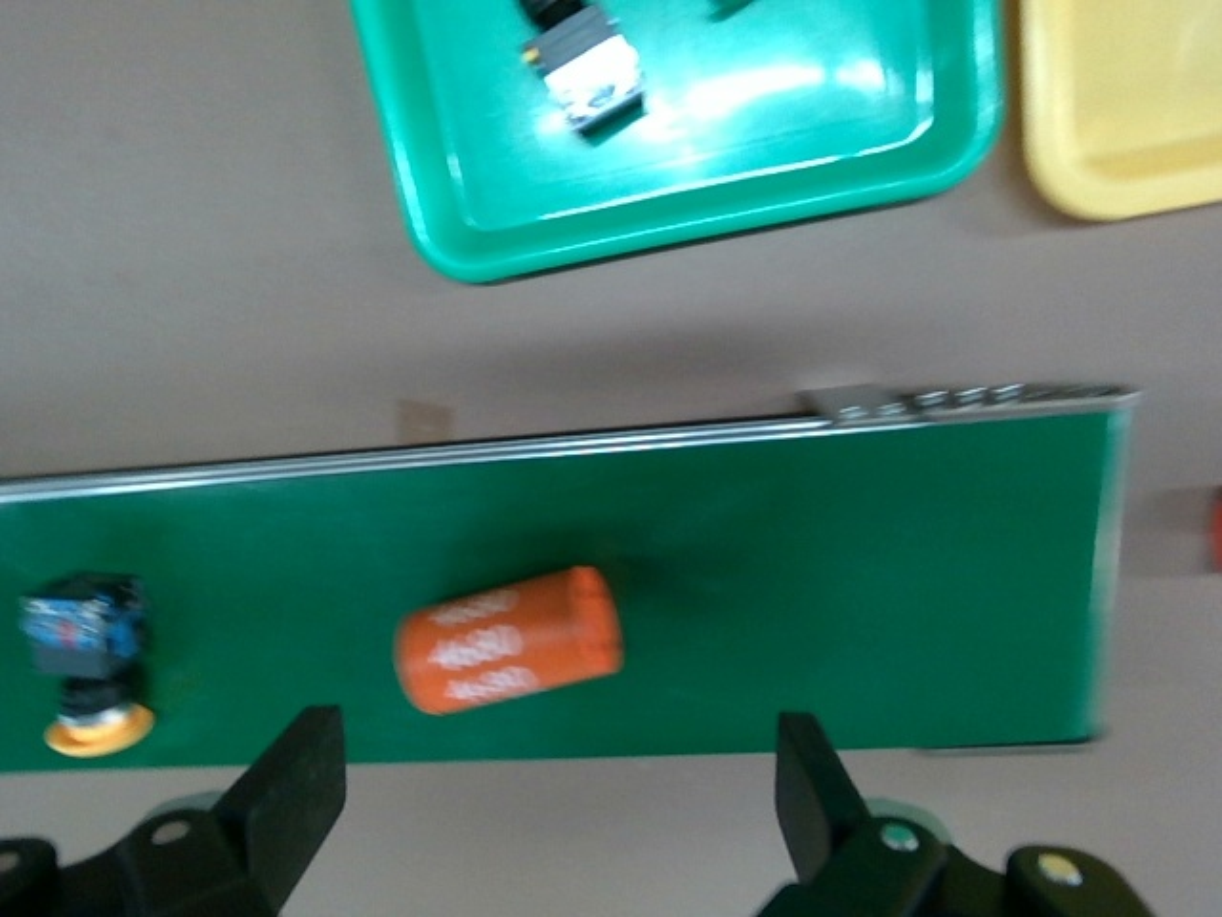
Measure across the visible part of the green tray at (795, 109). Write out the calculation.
Physical size: about 25.2 cm
Edge pixels: (386, 140), (991, 140)
Size in pixels = 991 - 386 = 605 px
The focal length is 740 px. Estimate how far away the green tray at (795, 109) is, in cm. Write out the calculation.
Distance = focal length * physical size / size in pixels = 740 * 25.2 / 605 = 30.8 cm
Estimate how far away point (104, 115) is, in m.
0.348
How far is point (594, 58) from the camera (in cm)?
29.7
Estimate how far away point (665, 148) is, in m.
0.330
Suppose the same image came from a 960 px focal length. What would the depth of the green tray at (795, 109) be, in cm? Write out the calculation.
Distance = focal length * physical size / size in pixels = 960 * 25.2 / 605 = 40.0 cm
